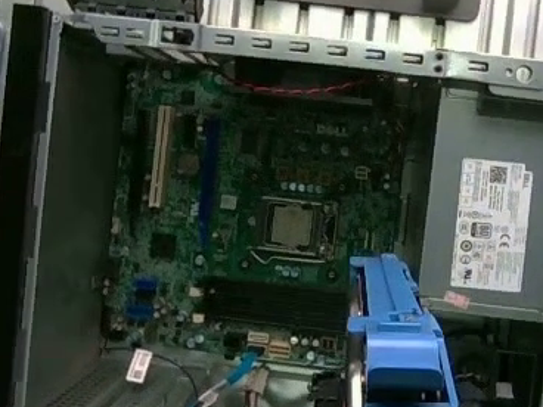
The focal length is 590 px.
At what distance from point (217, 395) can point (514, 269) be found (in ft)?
0.842

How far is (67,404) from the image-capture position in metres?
0.444

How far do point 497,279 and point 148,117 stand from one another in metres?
0.323

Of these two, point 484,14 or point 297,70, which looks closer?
point 297,70

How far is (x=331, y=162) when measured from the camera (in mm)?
496

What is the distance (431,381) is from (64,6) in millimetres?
516

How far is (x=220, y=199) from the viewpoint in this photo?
20.20 inches

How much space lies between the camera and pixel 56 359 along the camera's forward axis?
458 millimetres

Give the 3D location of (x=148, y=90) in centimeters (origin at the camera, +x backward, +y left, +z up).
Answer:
(-51.9, 10.5, 9.8)

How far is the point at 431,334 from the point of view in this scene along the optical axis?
145mm

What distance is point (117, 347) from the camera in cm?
53.9

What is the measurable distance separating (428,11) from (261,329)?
1.016 ft

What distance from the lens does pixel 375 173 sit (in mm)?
490

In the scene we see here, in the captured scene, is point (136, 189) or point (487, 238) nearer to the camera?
point (487, 238)

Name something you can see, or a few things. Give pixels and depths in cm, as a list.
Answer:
- disk (400, 384): 13.4 cm

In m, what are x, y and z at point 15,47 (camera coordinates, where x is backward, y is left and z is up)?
(-0.365, 0.151, 0.093)

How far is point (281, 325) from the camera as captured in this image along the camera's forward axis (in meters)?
0.507

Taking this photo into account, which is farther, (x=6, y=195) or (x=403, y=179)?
(x=403, y=179)
